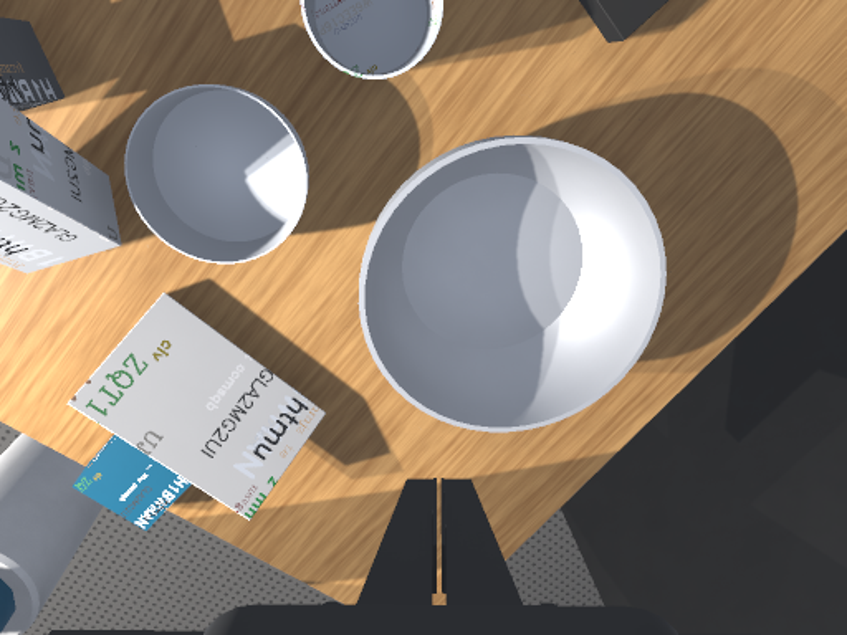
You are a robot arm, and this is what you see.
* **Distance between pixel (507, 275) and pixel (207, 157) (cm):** 17.9
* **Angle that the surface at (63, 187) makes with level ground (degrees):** 90
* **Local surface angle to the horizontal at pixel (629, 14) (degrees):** 0
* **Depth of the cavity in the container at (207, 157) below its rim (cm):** 3.2
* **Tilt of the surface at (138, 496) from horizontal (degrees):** 0
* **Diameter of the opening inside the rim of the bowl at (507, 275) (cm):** 15.1
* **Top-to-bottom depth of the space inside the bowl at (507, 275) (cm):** 5.6
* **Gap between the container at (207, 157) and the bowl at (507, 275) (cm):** 3.6
